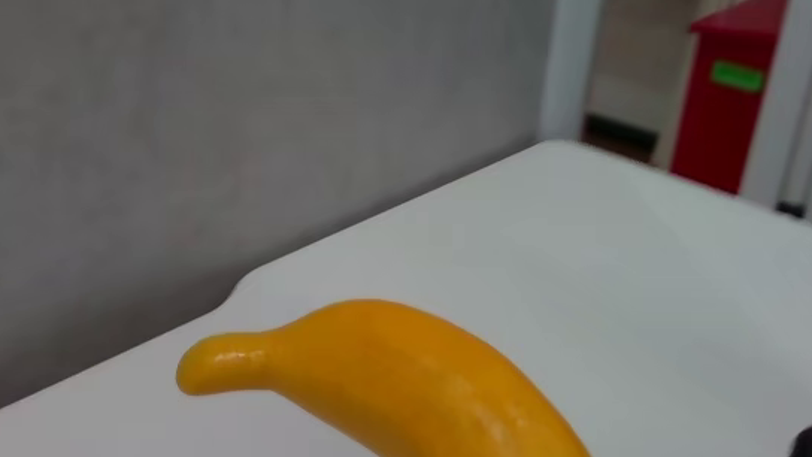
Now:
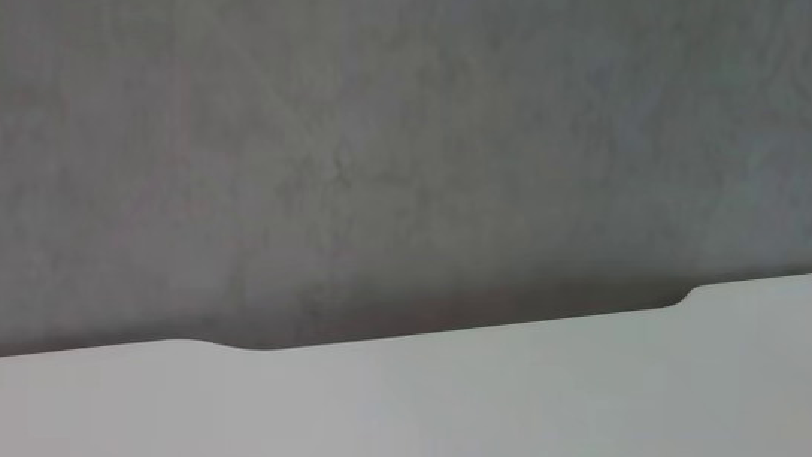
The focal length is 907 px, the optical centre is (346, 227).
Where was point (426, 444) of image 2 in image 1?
out of view
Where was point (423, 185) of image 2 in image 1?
out of view
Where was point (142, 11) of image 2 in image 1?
out of view
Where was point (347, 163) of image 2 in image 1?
out of view
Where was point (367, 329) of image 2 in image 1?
out of view
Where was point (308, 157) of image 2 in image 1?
out of view
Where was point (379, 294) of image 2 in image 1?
out of view
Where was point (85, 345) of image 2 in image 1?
out of view
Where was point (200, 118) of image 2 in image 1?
out of view
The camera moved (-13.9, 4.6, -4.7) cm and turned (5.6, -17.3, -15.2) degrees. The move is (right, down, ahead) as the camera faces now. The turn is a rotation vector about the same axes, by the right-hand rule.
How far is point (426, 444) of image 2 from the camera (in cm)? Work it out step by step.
In image 1: out of view, so can't triangulate
Depth by eye ≈ 45.4 cm
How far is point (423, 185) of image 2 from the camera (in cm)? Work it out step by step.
In image 1: out of view, so can't triangulate
Depth by eye ≈ 50.5 cm
